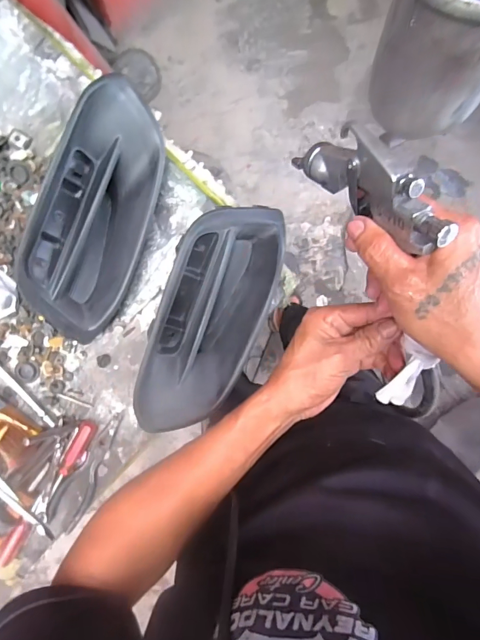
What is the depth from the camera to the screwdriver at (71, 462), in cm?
56.0
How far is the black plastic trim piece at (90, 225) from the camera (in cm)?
48.6
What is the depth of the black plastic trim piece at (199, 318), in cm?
50.4
